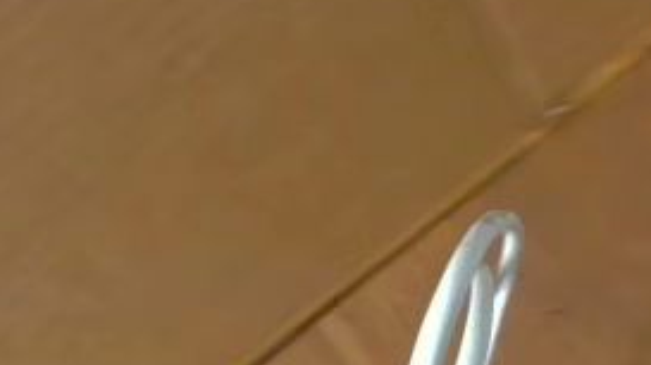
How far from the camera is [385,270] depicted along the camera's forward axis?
0.320 meters

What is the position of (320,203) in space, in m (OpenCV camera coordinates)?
(-0.001, 0.008, 0.291)

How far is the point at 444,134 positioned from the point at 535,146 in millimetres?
46

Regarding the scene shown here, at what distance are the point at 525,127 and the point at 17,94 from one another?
18.6cm

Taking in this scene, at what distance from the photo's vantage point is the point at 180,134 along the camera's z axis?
0.822ft

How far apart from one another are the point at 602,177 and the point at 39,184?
0.199 meters

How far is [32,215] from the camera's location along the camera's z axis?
24.9 centimetres

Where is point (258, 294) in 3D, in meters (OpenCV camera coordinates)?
(-0.025, 0.044, 0.307)

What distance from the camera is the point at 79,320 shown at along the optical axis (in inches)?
11.10

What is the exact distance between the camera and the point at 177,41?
9.12 inches

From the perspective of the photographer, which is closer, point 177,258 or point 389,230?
point 177,258

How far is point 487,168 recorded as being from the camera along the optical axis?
12.32 inches

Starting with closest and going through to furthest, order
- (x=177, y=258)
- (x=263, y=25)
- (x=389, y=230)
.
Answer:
1. (x=263, y=25)
2. (x=177, y=258)
3. (x=389, y=230)

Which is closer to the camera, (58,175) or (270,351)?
(58,175)

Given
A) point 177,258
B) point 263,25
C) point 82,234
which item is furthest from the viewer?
point 177,258

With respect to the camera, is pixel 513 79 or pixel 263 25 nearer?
pixel 263 25

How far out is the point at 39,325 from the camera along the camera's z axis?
10.89 inches

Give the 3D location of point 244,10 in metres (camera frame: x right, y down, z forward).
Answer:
(-0.023, -0.050, 0.233)

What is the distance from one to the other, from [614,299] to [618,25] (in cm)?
11.0

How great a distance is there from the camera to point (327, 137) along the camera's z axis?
0.274 meters

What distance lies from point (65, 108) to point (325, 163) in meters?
0.090

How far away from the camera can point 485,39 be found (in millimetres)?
274

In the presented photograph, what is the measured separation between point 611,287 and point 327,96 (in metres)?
0.121
